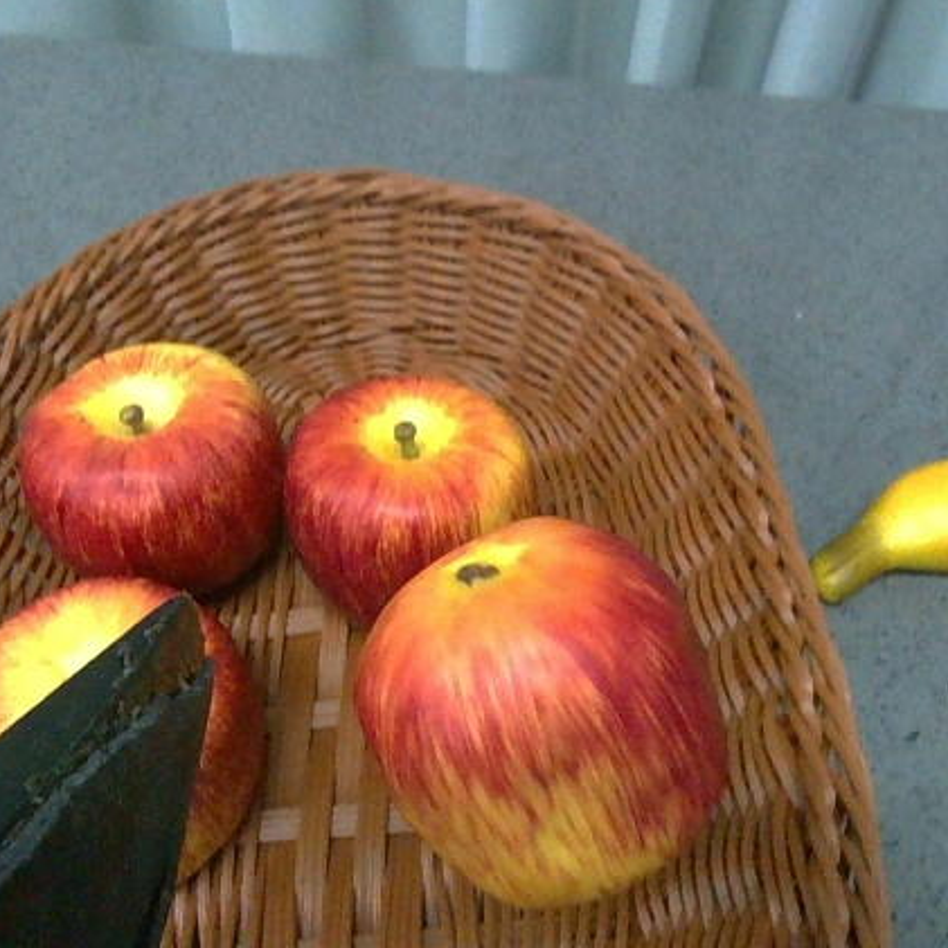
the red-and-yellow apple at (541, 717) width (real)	6 cm
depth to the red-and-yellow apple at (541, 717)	15 cm
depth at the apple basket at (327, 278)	34 cm
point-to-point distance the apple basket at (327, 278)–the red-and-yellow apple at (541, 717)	23 cm
